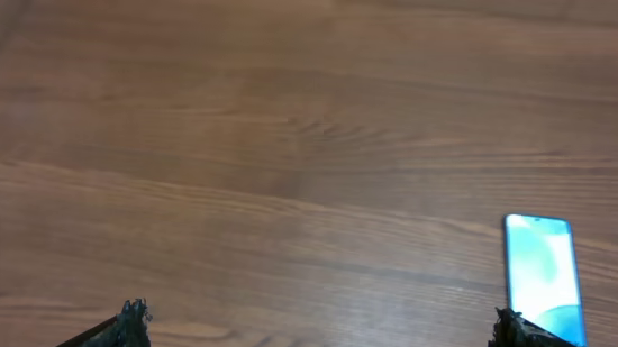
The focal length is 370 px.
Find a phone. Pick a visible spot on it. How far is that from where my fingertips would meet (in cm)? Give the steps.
Where the fingertips would meet: pixel (321, 332), depth ≈ 9.5 cm
Phone: pixel (542, 274), depth ≈ 41.0 cm
Ahead = object depth - fingertip depth = 41.0 - 9.5 = 31.5 cm
Right of the fingertips ≈ 24.7 cm
Down from the fingertips ≈ 4.7 cm
Straight-line distance = √(ahead² + right² + down²) = √(31.5² + 24.7² + 4.7²) = 40.3 cm
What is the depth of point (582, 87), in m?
0.53
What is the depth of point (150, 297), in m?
0.41
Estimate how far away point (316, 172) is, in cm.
47.1
